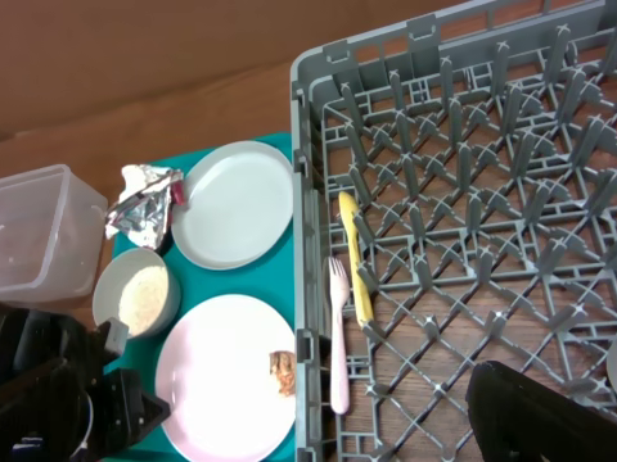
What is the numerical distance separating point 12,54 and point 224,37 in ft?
1.190

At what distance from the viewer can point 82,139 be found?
2.432 feet

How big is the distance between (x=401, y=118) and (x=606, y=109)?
20.9 cm

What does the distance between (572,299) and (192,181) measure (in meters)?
0.468

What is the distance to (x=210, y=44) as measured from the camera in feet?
2.027

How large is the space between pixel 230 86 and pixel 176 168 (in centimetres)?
16.4

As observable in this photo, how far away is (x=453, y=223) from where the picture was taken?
0.458 m

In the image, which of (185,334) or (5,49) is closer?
(185,334)

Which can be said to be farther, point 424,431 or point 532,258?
point 532,258

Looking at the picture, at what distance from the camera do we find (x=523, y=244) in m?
0.421

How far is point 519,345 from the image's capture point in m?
0.395

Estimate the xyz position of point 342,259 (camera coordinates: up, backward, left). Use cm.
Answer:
(-3.3, -48.4, -3.8)

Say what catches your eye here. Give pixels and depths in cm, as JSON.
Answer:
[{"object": "cardboard wall", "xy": [58, 51], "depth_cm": 63.4}]

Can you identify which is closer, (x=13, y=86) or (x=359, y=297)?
(x=359, y=297)

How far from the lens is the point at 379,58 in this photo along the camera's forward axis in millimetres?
499

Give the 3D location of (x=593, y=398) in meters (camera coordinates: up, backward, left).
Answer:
(-0.138, -0.363, -0.234)

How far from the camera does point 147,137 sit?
0.683 metres

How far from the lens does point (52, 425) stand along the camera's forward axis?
8.1cm
